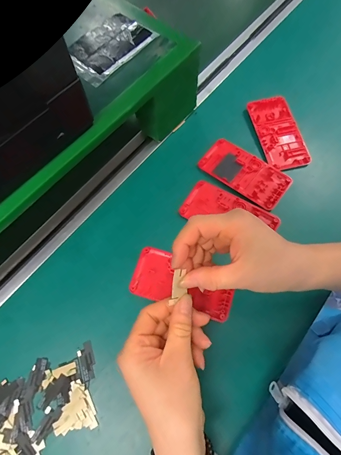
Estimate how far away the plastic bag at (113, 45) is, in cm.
34.4
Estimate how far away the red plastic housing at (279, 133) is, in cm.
41.5
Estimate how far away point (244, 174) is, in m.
0.387
